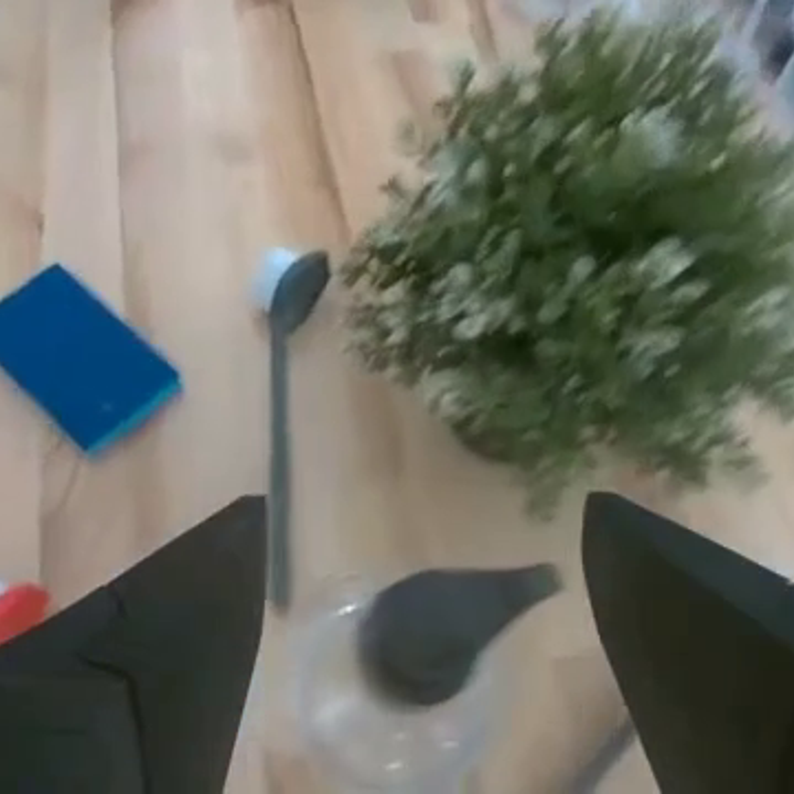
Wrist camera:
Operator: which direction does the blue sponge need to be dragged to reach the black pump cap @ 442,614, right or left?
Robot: right
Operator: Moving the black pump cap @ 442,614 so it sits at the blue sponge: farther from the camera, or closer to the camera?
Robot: farther
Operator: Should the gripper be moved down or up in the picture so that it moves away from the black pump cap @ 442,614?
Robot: up
